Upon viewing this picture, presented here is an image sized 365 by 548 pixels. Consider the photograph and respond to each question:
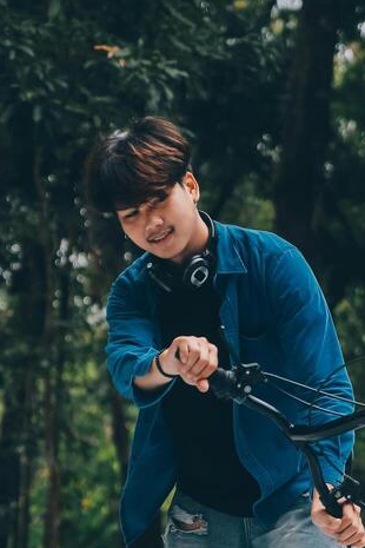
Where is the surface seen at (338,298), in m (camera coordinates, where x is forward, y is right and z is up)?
(15.19, 1.65, -0.26)

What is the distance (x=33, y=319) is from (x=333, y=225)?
368 centimetres

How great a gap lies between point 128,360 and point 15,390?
1133 cm

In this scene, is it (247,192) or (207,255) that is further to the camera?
(247,192)

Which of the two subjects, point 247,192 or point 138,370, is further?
point 247,192

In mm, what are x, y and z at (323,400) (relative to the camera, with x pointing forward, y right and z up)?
(3687, 361, -323)

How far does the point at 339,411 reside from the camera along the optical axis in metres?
3.64

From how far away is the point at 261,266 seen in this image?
12.5ft

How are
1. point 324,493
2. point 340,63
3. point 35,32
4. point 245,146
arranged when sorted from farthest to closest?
point 340,63
point 245,146
point 35,32
point 324,493

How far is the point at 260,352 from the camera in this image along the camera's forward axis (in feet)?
12.7

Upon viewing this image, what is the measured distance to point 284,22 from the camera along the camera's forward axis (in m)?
14.8

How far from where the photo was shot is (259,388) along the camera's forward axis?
387 cm

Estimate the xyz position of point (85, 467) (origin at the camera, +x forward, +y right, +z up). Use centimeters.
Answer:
(2319, -156, -311)

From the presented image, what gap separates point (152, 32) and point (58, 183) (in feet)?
5.48

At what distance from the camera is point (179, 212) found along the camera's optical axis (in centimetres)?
373

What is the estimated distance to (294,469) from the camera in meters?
3.71

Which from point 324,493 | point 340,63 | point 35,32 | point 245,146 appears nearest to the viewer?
point 324,493

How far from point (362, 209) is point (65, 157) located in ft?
19.2

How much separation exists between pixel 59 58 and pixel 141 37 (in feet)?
3.26

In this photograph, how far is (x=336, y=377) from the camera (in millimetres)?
3729

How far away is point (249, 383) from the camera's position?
3291 millimetres

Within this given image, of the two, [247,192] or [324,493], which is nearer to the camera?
[324,493]

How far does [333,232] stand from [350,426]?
12.6m
